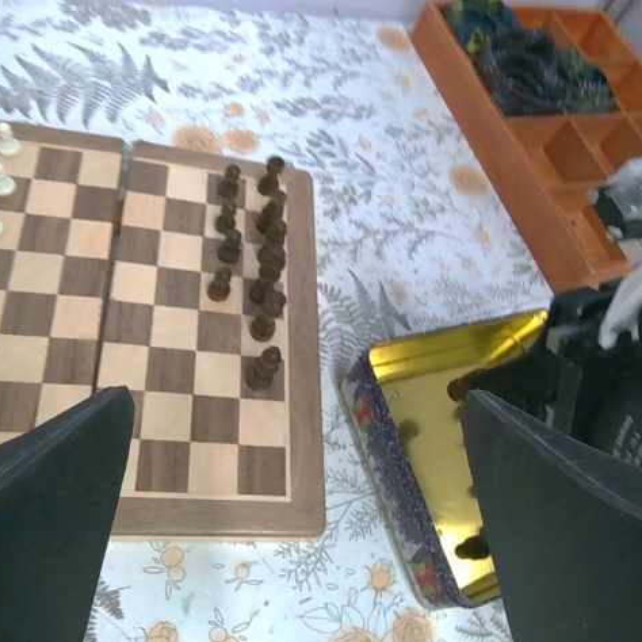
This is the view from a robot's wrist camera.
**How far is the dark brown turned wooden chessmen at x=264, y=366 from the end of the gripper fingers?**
about 8.2 inches

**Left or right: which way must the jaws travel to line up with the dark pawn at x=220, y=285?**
left

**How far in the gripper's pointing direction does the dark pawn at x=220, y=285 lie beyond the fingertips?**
about 7.5 inches

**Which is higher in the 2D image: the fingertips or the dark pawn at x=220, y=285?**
the dark pawn at x=220, y=285

